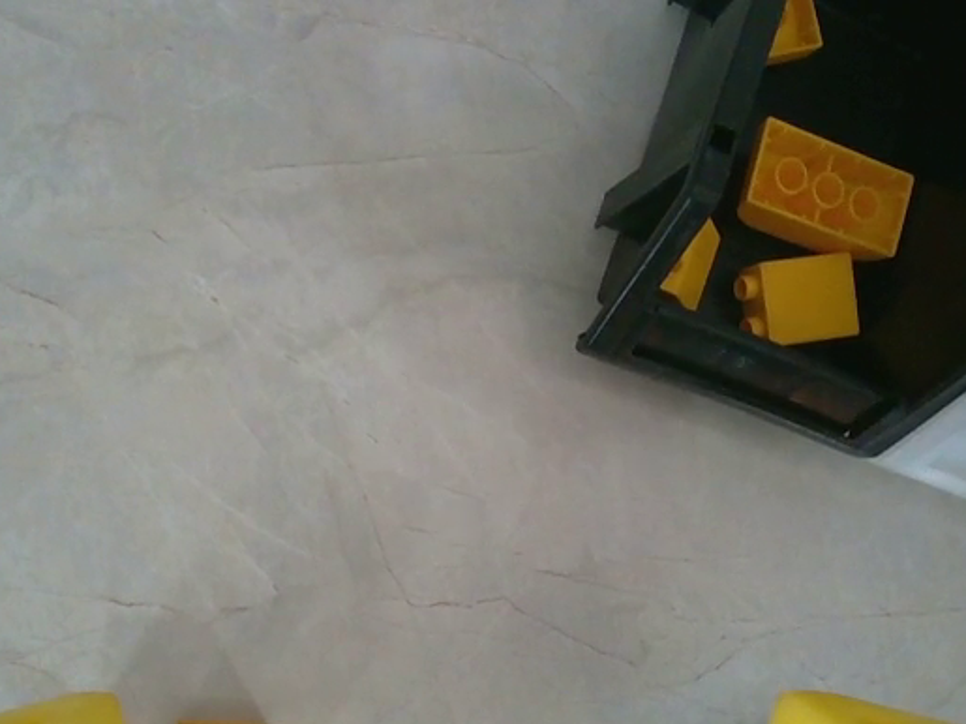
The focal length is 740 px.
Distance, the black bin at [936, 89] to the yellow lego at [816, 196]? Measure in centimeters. ~7.3 centimeters
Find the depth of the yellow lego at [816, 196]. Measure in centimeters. ~26.4 centimeters
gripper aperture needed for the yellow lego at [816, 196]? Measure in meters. ~0.037 meters
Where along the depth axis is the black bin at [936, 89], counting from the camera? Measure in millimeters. ~280 millimeters
